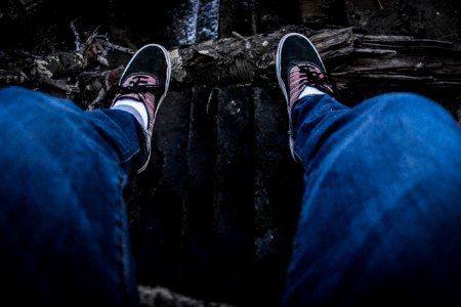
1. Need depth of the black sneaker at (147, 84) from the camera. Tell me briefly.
67.9 cm, roughly.
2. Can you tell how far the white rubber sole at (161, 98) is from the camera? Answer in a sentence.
I'd estimate 67.6 cm.
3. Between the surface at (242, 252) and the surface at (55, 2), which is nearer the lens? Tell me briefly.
The surface at (242, 252).
